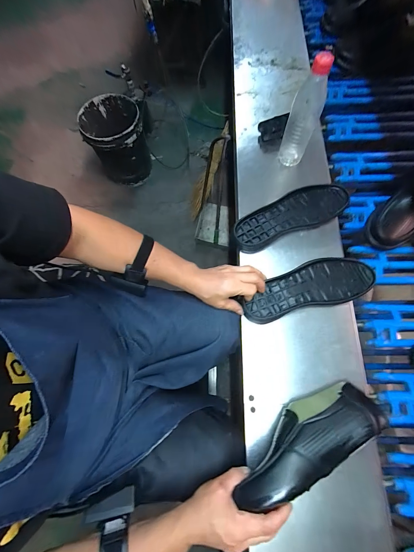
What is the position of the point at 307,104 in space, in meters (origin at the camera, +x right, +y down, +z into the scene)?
(0.202, -0.345, 0.485)

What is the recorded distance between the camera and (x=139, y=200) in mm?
1550

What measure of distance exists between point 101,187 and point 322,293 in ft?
4.994

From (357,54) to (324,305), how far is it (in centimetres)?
81.4

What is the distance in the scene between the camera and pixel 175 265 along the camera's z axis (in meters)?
0.442

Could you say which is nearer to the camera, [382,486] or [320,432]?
[320,432]

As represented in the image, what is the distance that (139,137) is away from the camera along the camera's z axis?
1.246 meters

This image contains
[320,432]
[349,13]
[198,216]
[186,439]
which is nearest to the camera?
[320,432]

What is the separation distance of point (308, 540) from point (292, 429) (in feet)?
0.664

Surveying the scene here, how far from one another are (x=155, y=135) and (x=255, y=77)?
104.8 cm

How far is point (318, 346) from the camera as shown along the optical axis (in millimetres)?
485

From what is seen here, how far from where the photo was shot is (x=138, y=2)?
1.088 metres

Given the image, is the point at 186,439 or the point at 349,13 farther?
the point at 349,13

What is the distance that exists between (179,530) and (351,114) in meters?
1.014

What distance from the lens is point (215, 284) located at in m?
0.439

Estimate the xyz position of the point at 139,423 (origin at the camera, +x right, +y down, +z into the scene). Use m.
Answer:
(-0.123, 0.267, 0.434)

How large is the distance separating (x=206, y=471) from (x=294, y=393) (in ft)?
0.674

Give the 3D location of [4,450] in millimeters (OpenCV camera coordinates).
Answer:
(-182, 157, 216)

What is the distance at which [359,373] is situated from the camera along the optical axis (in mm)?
474

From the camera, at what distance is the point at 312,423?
15.31 inches

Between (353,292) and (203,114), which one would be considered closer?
(353,292)

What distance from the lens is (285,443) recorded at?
38.0 cm

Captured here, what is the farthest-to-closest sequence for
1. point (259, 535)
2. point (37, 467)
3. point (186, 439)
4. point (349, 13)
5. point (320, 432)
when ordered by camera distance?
point (349, 13)
point (186, 439)
point (320, 432)
point (259, 535)
point (37, 467)
